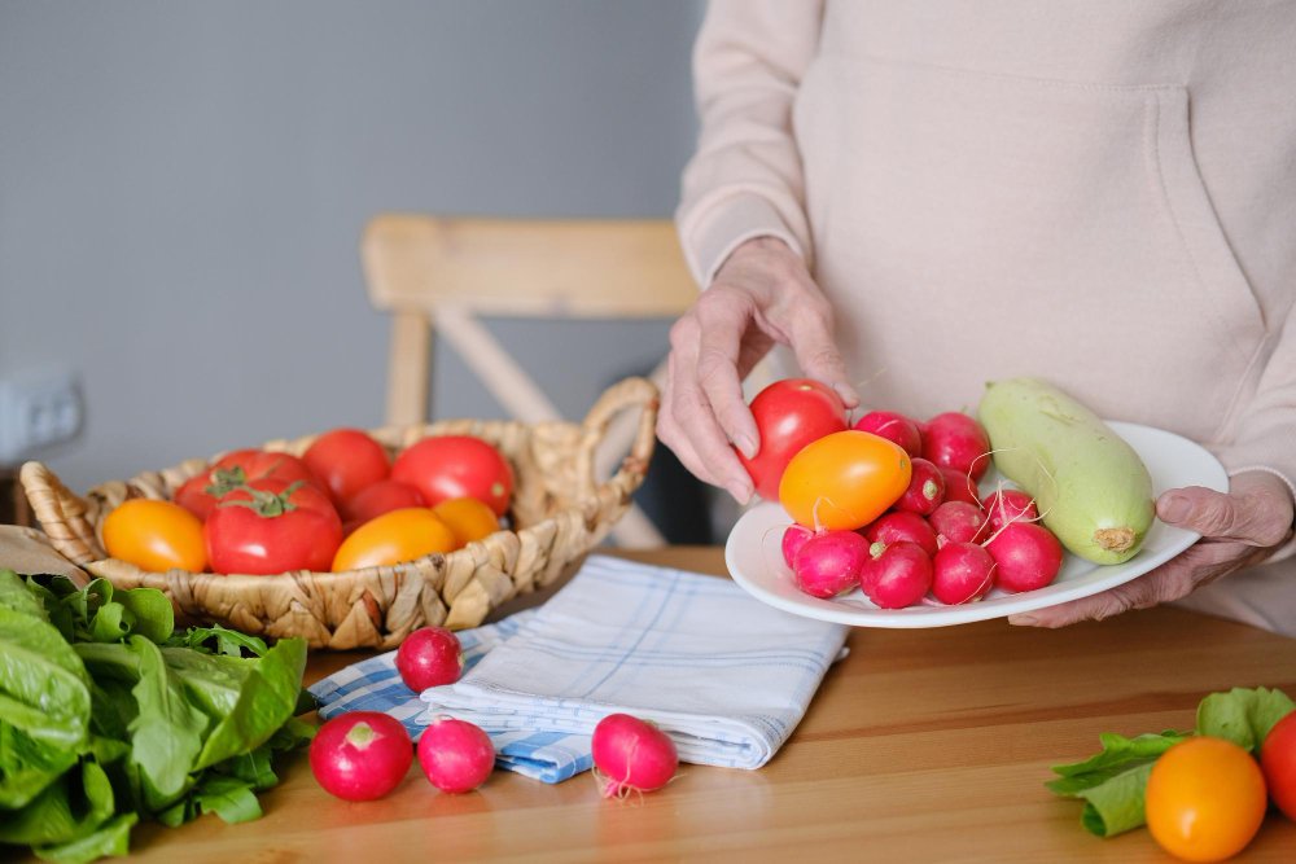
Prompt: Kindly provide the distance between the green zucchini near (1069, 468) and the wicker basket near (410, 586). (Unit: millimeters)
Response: approx. 384 millimeters

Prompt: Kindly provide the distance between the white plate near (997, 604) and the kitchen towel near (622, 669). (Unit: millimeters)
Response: approx. 221 millimeters

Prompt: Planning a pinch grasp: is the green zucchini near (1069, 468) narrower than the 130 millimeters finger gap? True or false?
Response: true

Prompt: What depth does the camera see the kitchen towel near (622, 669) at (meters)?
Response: approx. 1.099 meters

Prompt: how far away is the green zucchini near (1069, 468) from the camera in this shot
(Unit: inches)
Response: approx. 42.7 inches

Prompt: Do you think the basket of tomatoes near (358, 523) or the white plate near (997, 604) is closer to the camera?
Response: the white plate

